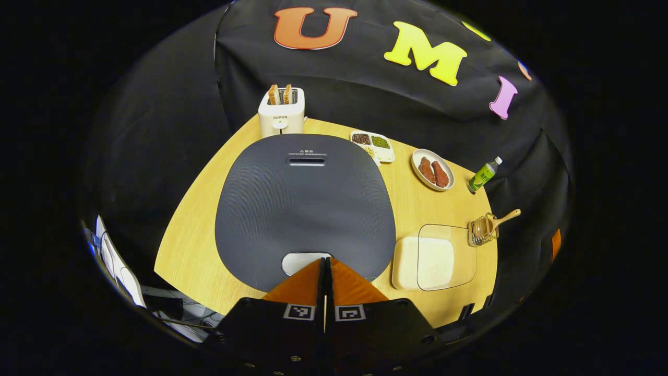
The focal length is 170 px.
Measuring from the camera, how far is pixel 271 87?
38.6cm

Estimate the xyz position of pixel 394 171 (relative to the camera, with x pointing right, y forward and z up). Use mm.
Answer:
(190, 484, 69)

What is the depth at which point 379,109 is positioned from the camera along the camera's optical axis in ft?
1.970

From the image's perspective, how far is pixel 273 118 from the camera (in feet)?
1.144

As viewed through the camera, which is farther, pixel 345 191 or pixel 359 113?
pixel 359 113

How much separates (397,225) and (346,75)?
619mm

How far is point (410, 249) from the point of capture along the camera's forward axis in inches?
11.58

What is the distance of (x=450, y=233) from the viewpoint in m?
0.341

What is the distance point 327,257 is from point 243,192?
0.114 meters

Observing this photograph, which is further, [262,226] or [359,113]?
[359,113]

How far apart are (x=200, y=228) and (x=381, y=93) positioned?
78.2 centimetres

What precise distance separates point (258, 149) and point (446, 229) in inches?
16.95

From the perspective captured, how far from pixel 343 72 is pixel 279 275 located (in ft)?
2.316

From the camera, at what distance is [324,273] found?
0.374ft

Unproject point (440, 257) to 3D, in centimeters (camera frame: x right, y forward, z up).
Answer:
(27.0, 32.2, -18.9)

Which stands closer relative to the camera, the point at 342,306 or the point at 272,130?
the point at 342,306

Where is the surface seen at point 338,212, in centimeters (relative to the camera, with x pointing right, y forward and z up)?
(0.6, 16.4, -2.4)

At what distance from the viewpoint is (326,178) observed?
0.183 m

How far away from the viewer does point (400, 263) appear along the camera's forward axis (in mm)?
278

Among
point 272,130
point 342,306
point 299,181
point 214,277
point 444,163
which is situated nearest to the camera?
point 342,306

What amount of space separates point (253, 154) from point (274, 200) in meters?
0.079

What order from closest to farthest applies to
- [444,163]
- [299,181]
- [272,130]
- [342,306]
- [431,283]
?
[342,306] < [299,181] < [431,283] < [272,130] < [444,163]

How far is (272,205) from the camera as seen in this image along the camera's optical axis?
158 mm
